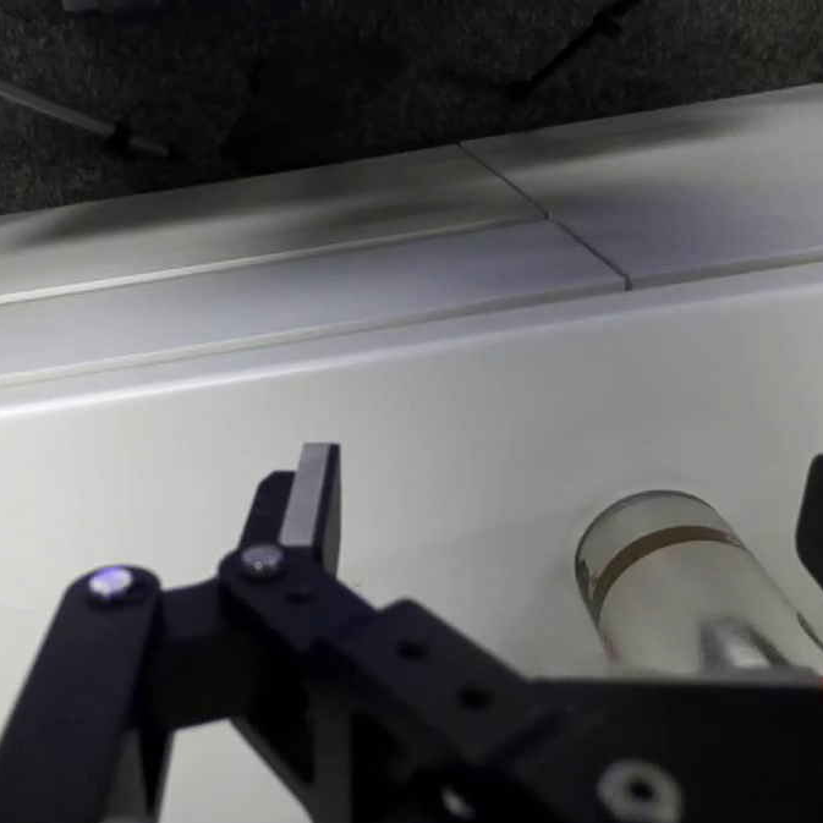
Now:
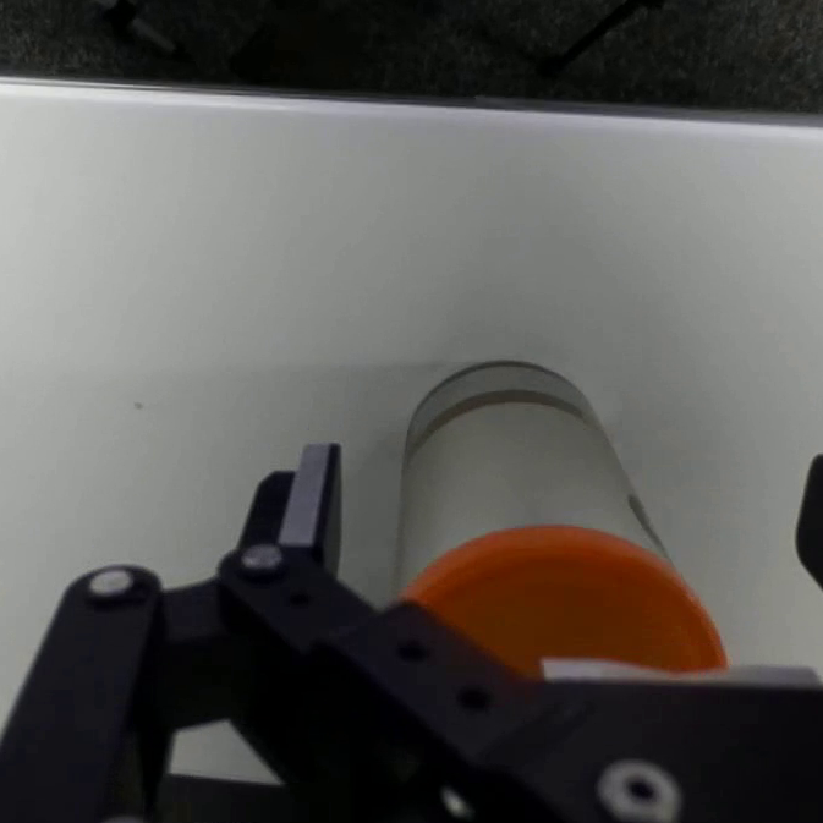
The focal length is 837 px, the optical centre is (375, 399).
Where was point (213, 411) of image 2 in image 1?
[414, 579]
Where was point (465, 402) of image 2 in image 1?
[627, 548]
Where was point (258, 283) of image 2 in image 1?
[436, 480]
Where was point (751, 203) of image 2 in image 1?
[810, 345]
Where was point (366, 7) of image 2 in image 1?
[336, 76]
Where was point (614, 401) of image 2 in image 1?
[728, 506]
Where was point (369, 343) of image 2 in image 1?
[530, 504]
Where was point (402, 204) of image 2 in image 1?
[541, 401]
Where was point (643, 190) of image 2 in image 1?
[726, 353]
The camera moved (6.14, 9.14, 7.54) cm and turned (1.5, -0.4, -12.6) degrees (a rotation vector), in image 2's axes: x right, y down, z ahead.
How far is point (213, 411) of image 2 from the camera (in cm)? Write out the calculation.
In image 1: (414, 579)
Lens distortion: small
With the camera's turn undone = (414, 579) rotated by (-1.5, 0.4, 12.6) degrees = (377, 607)
Disparity in y = 607 - 411 = 196 px
Pixels from centre = 607 - 399 = 208 px
Depth = (focal length * move down - pixels from centre * move ahead) / disparity = (837 * 9.14 - 208 * 7.54) / 196 = (7650.18 - 1568.32) / 196 = 6081.86 / 196 = 31.0 cm
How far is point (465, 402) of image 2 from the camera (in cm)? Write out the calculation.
In image 1: (627, 548)
Lens distortion: small
With the camera's turn undone = (627, 548) rotated by (-1.5, 0.4, 12.6) degrees = (594, 623)
Disparity in y = 623 - 402 = 221 px
Pixels from centre = 623 - 399 = 224 px
Depth = (focal length * move down - pixels from centre * move ahead) / disparity = (837 * 9.14 - 224 * 7.54) / 221 = (7650.18 - 1688.96) / 221 = 5961.22 / 221 = 27.0 cm
